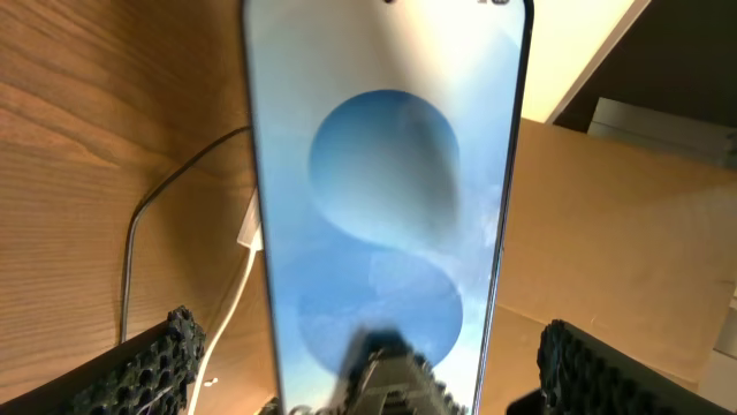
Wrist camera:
I need the offset from my fingertips to the phone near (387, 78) along my own left/right, up/down and forward/back axes. I need it in millimeters.

right: 5mm, up: 59mm, forward: 35mm

